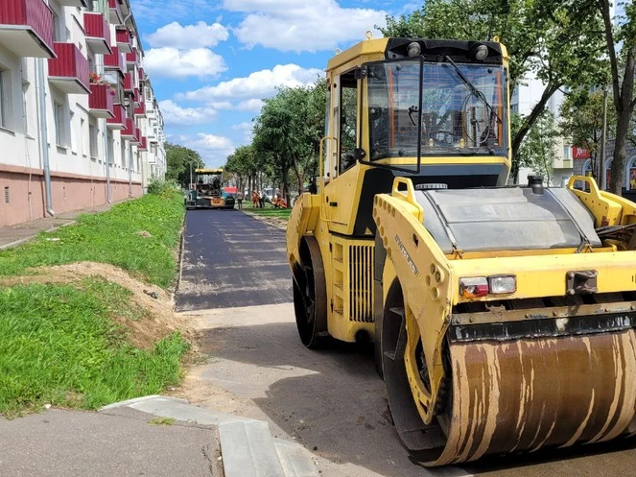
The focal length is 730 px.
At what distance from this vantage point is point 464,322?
12.8ft

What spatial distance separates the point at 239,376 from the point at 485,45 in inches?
145

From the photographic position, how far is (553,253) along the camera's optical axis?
4732 millimetres

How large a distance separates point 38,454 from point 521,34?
1827 cm

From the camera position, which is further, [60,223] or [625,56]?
[60,223]

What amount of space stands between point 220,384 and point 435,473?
2.63 metres

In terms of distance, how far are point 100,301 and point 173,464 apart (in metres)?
3.70

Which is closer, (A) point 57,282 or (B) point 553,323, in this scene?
(B) point 553,323

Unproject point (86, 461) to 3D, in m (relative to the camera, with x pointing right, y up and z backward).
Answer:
(-1.20, -1.16, -3.88)

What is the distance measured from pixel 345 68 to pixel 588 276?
3375 millimetres

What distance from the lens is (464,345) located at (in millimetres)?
3918

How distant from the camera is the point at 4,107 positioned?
674 inches

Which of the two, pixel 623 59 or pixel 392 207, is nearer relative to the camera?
pixel 392 207

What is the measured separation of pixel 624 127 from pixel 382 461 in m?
10.7

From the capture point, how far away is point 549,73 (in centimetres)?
1979

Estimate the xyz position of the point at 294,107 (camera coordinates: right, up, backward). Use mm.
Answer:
(-1517, 8447, -46783)

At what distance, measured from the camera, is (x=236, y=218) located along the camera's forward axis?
39578mm

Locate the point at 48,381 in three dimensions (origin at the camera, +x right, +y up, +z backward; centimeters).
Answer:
(-182, -97, -506)

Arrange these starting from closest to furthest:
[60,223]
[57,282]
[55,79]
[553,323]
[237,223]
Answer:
[553,323] < [57,282] < [60,223] < [55,79] < [237,223]

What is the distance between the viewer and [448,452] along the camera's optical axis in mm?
4092

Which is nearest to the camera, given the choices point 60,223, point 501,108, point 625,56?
point 501,108

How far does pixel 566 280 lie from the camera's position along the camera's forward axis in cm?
395

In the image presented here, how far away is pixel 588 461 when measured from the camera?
14.3 ft
